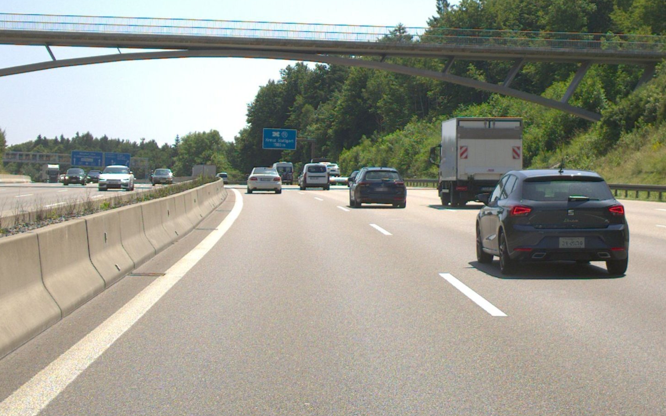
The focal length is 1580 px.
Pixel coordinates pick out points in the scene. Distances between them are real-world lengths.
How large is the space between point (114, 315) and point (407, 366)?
443 centimetres

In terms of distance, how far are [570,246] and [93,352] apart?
8.63m

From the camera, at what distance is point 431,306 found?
55.0ft

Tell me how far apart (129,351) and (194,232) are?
18140 mm

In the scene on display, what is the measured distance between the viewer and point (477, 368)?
1175 cm

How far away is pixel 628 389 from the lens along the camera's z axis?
10672 mm

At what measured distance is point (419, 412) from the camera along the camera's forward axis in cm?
974

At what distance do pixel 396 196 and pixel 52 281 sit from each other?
38933 millimetres

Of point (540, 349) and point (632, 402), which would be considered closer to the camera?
point (632, 402)

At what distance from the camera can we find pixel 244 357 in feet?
40.3

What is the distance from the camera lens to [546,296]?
1799 centimetres

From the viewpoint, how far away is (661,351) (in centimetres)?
1275

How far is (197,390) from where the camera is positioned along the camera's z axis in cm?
1036

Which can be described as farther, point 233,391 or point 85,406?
point 233,391

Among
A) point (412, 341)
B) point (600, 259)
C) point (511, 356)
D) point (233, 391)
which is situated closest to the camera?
point (233, 391)

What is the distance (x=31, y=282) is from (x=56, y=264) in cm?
153

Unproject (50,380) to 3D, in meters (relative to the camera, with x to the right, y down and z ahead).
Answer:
(-1.95, 1.18, 10.88)

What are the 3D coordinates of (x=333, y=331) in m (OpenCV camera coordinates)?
(0.01, 1.10, 14.15)

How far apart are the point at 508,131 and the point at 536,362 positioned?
42.7 m

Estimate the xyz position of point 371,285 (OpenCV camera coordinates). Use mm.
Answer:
(477, 949, 19428)

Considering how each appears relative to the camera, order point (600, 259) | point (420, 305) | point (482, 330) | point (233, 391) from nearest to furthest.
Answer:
point (233, 391) → point (482, 330) → point (420, 305) → point (600, 259)

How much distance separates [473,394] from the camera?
10.4 metres

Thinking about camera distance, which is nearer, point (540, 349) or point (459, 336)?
point (540, 349)
